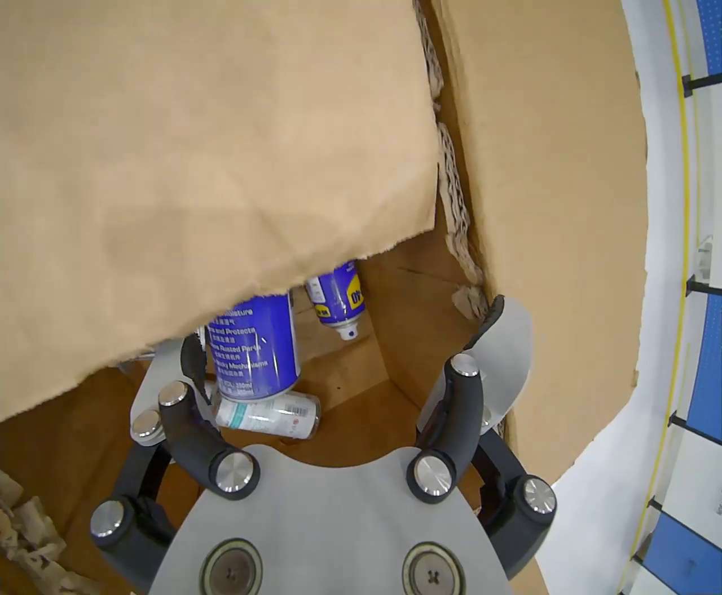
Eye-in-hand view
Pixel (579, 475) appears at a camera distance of 2.0 metres.
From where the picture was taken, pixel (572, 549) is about 2.2 metres away.
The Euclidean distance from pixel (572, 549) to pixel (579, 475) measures 1.0 metres.
